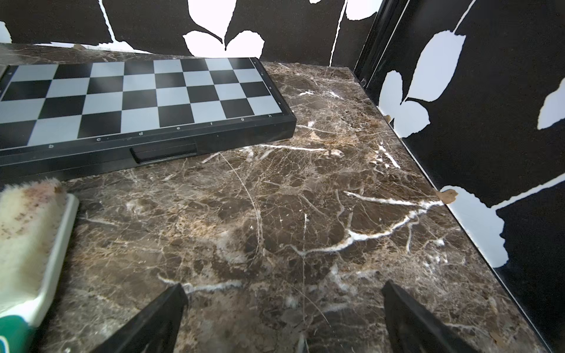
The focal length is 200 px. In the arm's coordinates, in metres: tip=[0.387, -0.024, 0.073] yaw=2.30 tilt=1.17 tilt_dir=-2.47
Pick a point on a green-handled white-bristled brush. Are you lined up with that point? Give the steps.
Green-handled white-bristled brush: at (48, 218)
Where the gripper would land, going straight down: (268, 316)
Gap right in the image: about -0.158 m
Gap up in the image: about 0.046 m
Image right, in the arm's axes = (cos(yaw), sin(yaw)) = (cos(2.30), sin(2.30)) = (-0.666, 0.746)
Image up, in the arm's axes = (-sin(yaw), cos(yaw)) = (-0.746, -0.666)
Move = gap right * image right + gap up * image up = -0.158 * (-0.666, 0.746) + 0.046 * (-0.746, -0.666) = (0.071, -0.149) m
Goal = tip + move = (0.387, -0.024) + (0.071, -0.149) = (0.458, -0.173) m
Distance to move = sqrt(0.071^2 + (-0.149)^2) = 0.165 m
Lined up (within 0.02 m)? 0.165 >= 0.02, so no
